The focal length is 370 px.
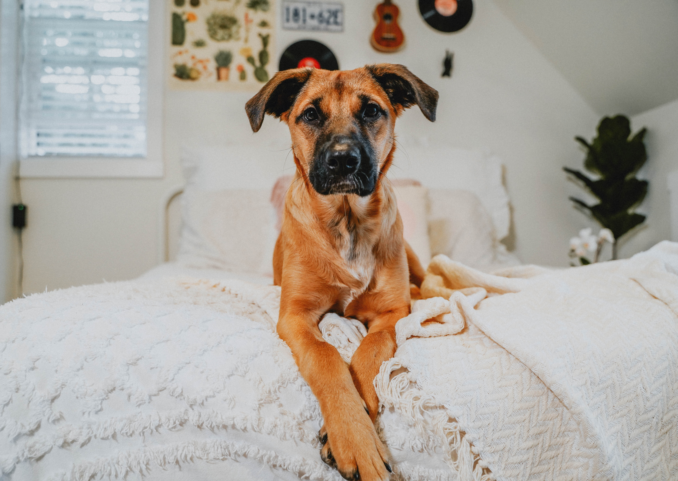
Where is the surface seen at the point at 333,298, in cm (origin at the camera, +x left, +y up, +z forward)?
(2, -18, 111)

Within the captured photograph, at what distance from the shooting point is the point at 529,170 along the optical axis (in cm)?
313

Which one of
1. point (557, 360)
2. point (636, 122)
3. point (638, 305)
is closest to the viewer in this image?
point (557, 360)

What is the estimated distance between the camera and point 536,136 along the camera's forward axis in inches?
123

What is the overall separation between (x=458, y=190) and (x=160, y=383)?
2.03 meters

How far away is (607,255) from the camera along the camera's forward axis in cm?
316

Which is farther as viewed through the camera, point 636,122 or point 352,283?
point 636,122

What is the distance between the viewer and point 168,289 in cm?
113

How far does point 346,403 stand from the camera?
691 mm

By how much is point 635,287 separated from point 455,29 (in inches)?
105

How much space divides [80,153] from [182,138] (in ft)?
2.48

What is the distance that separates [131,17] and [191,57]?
516 millimetres

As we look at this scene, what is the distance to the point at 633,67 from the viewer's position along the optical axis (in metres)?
2.61

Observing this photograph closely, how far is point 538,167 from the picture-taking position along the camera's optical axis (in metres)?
3.13

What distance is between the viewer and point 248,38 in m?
2.78

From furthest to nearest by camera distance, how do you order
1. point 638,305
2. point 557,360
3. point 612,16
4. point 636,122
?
1. point 636,122
2. point 612,16
3. point 638,305
4. point 557,360

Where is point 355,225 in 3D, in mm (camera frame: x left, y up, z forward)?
(-49, 46, 1108)

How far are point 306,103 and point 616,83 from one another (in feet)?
9.44

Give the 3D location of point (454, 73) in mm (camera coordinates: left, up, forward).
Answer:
(-944, 1359, 3002)

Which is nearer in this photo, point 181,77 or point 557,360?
point 557,360

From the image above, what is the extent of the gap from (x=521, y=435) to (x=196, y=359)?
24.3 inches

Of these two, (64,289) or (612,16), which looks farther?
(612,16)

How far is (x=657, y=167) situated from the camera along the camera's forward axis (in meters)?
2.71
